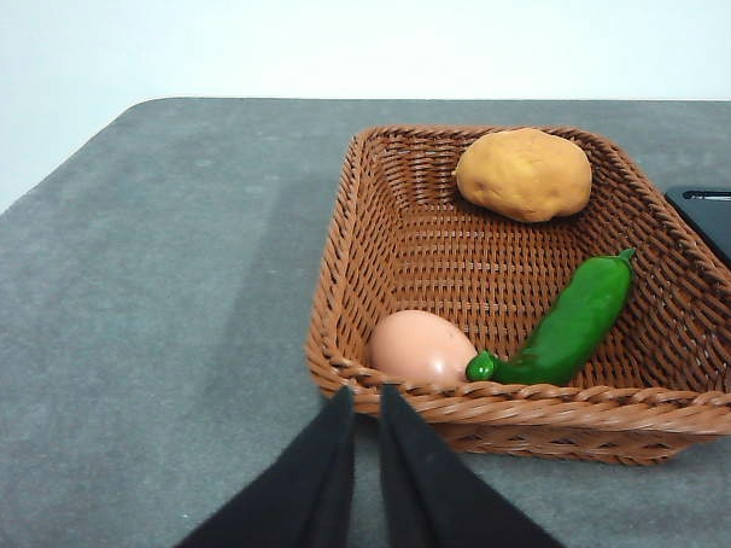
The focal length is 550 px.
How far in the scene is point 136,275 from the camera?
37.0 cm

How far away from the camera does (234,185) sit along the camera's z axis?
489 mm

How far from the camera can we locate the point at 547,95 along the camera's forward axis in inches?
27.78

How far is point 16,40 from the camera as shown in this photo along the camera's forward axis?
656 millimetres

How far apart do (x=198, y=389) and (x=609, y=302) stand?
217mm

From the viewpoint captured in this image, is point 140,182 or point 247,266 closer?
point 247,266

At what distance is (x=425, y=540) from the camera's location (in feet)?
0.244

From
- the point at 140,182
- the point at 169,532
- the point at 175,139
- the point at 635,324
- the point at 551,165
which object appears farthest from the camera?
the point at 175,139

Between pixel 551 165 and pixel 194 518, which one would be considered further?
pixel 551 165

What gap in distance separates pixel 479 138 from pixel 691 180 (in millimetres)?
225

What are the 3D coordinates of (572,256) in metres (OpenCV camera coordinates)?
(0.142, -0.012, 0.375)

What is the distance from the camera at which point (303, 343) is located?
31.4cm

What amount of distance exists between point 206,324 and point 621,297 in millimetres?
234

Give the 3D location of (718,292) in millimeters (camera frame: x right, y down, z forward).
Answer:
(163, 9, 255)

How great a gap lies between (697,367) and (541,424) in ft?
0.348

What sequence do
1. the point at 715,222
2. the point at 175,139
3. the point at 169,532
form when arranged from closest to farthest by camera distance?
1. the point at 169,532
2. the point at 715,222
3. the point at 175,139

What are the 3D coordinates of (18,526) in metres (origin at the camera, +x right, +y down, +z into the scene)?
(-0.140, 0.102, 0.222)

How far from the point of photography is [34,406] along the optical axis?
0.276 m

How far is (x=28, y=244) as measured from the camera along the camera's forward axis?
0.405 m

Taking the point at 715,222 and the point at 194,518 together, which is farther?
the point at 715,222

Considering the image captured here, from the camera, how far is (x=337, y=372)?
0.703 feet

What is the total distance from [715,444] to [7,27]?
31.39 inches

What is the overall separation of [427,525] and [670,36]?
2.503ft
